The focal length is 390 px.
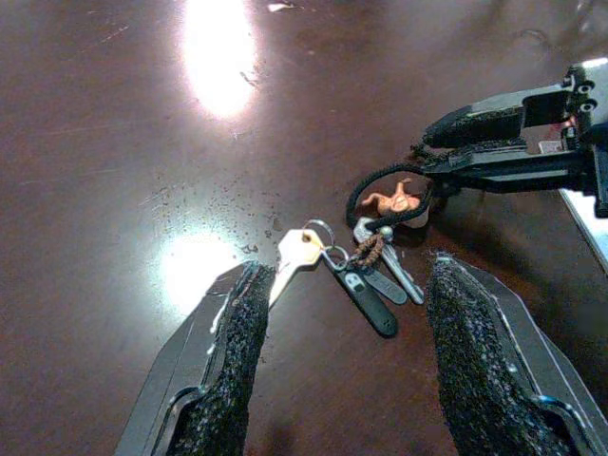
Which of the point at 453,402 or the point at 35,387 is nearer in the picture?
the point at 453,402

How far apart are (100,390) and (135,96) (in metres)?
0.17

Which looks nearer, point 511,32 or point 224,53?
point 224,53

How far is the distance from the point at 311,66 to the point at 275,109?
0.191 feet

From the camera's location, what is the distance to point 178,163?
213 millimetres

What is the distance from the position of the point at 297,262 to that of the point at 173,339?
0.11m

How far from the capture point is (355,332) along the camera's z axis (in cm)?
17.3

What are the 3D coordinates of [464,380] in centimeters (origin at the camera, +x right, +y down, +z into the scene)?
(3.2, 3.1, 7.8)

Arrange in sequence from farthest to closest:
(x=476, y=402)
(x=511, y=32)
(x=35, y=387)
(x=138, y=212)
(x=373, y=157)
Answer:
(x=511, y=32), (x=373, y=157), (x=138, y=212), (x=35, y=387), (x=476, y=402)

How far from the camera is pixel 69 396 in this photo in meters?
0.14

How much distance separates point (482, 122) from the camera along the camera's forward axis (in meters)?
0.19

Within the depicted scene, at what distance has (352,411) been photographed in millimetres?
154

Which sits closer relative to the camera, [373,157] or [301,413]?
[301,413]

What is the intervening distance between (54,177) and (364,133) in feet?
0.58

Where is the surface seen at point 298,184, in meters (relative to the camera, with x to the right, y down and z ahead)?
(-0.005, -0.024, 0.217)

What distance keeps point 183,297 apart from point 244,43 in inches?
8.07

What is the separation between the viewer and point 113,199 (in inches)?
7.64

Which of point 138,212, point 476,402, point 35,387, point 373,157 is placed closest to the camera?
point 476,402

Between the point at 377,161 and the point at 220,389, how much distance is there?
0.19m

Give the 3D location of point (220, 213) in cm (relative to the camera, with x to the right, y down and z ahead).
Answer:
(-4.4, -0.8, 19.9)

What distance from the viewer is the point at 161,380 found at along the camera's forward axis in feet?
0.23

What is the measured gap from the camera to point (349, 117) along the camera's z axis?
0.835 feet

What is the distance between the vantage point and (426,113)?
26.8 centimetres
